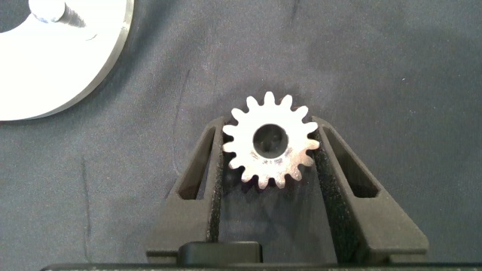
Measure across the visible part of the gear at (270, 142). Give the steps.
True span ≈ 3.4 cm
Endpoints: (268, 92), (272, 177)
Span in the image = √((272 - 268)² + (177 - 92)²) = 85 px
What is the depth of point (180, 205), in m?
0.07
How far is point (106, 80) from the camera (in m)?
0.13
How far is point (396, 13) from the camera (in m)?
0.12
